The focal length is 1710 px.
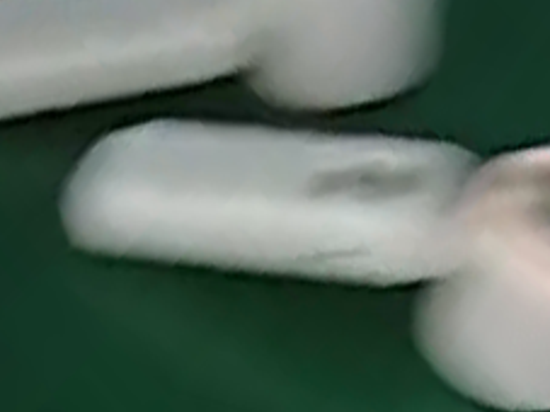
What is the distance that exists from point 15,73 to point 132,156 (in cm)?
5.6

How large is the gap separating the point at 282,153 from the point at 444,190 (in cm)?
4.7

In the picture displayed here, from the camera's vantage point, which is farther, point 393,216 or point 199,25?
point 199,25

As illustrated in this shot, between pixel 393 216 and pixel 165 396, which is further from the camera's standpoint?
pixel 165 396

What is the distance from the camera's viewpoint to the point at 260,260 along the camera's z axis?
476mm

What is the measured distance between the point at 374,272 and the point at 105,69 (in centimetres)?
12.3

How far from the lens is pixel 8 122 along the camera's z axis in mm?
544

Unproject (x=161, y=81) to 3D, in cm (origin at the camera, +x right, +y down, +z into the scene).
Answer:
(-3.7, -4.0, 55.2)

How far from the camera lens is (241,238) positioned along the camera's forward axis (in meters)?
0.481

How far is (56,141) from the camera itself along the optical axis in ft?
1.823

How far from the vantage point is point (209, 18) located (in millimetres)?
554

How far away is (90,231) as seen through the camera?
498mm

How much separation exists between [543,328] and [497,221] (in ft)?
0.105

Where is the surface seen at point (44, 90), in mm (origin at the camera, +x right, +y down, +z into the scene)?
(-73, -36, 541)

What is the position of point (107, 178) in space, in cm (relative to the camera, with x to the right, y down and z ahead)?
(-4.9, -0.8, 50.1)

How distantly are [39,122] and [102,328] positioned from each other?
3.05 inches

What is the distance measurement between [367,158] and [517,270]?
55 millimetres

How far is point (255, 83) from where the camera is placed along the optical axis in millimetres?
555

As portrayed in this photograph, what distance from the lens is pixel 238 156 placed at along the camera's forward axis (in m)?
0.489

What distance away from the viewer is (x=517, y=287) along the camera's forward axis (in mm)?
464
